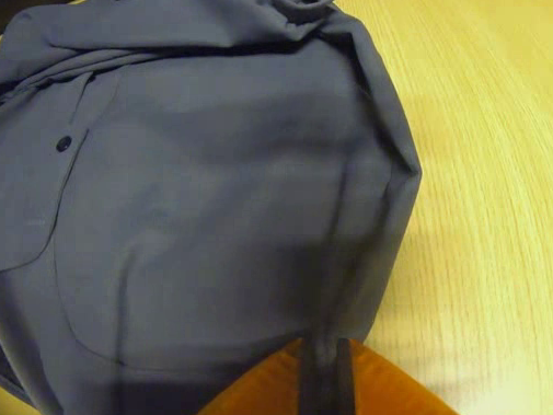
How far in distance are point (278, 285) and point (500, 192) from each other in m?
0.12

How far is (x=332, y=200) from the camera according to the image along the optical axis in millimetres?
168

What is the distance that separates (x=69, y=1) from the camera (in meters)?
0.45

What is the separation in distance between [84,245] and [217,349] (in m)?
0.10

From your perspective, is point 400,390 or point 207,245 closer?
point 400,390

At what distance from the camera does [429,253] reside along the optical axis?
14.8 cm

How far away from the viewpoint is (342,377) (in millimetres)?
108

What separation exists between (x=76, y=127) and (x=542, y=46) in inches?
15.69

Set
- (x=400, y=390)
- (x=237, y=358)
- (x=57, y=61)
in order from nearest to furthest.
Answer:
1. (x=400, y=390)
2. (x=237, y=358)
3. (x=57, y=61)

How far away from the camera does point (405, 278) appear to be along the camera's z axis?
0.14 m

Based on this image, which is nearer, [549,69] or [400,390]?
[400,390]

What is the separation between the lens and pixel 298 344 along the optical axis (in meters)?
0.13

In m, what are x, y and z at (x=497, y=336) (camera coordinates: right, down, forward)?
(0.094, 0.066, 0.121)

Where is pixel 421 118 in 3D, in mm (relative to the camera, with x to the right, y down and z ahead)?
(85, -60, 189)

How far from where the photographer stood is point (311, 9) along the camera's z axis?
0.20 m

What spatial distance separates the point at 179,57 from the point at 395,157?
0.20m

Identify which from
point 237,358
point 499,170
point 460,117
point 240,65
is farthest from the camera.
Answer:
point 240,65

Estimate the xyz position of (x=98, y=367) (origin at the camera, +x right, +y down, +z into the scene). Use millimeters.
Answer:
(-94, 91, 145)

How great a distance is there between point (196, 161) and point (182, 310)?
0.308ft

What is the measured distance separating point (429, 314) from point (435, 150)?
0.331 feet

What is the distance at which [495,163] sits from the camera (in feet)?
0.54

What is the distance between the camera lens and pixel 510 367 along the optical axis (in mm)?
112

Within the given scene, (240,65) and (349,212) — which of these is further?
(240,65)
